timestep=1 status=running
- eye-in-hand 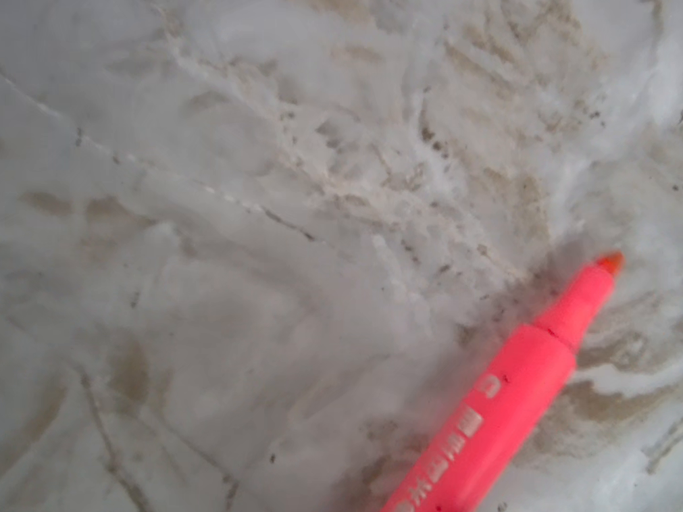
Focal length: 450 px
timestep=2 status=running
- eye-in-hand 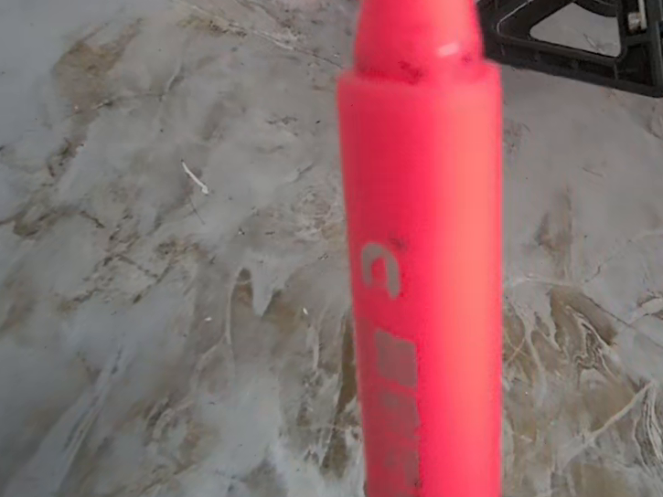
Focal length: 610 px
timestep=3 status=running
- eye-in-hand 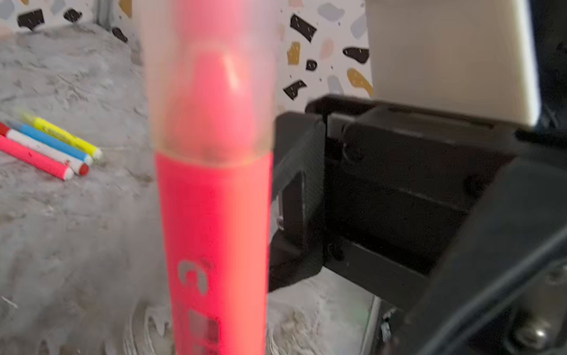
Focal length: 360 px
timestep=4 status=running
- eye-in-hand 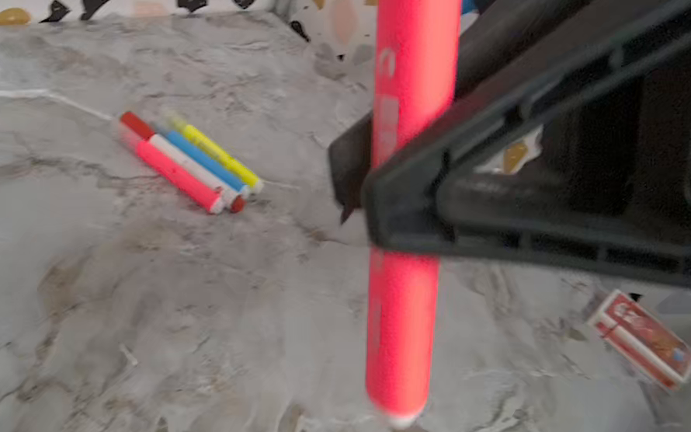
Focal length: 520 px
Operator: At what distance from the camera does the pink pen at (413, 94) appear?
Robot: Approximately 4.2 inches.
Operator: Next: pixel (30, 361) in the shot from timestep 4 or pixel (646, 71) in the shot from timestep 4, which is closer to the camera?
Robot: Pixel (646, 71) in the shot from timestep 4.
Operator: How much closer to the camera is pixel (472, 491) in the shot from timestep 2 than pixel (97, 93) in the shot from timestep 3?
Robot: 19.7 inches.
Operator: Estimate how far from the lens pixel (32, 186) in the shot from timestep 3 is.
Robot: Approximately 15.2 inches.
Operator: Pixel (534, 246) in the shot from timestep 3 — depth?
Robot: Approximately 3.7 inches.
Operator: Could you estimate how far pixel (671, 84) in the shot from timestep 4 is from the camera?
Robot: Approximately 4.4 inches.
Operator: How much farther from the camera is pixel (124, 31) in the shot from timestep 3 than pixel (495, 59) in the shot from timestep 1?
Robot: 26.4 inches.
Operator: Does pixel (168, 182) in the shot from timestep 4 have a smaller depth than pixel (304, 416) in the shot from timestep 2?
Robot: No.
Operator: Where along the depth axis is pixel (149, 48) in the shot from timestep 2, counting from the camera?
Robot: Approximately 12.7 inches.
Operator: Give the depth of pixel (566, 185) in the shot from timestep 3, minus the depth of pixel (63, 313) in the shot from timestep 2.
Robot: -6.1 inches.
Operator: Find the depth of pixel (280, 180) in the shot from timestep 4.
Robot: Approximately 20.7 inches.
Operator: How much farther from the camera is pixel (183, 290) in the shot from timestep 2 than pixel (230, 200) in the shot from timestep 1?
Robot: 6.4 inches.
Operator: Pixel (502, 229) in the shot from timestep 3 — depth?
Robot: Approximately 3.8 inches.
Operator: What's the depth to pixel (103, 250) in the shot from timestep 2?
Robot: Approximately 10.6 inches.
